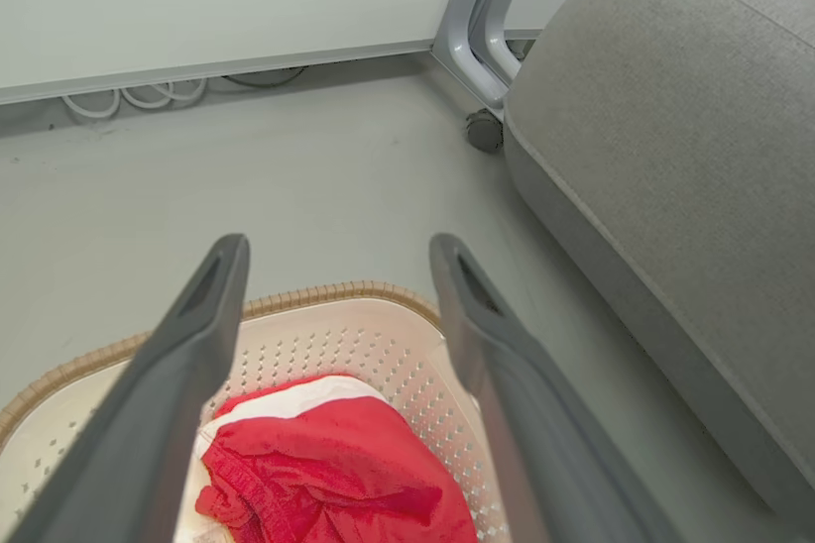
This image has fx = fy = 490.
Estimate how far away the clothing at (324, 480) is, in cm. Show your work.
Real span ≈ 16.7 cm
Opposite edges: (211, 480), (453, 480)
Apparent span = 453 - 211 = 242 px
Distance from the camera = focal length · real span / apparent span = 490 · 16.7 / 242 = 33.8 cm
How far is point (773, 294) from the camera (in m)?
0.346
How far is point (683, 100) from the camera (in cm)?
38.4
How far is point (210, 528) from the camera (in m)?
0.350
